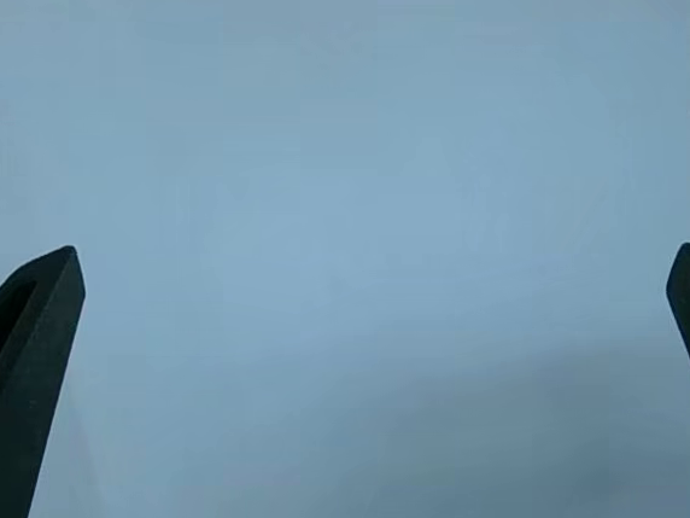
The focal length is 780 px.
Taking depth into account, point (95, 42) and point (627, 507) are 26 cm apart.
Measured from the camera, point (472, 62) is 28 cm away.
In this image, the depth of point (95, 42) is roughly 31 cm.
The distance from the camera to point (147, 29) is 30 cm.
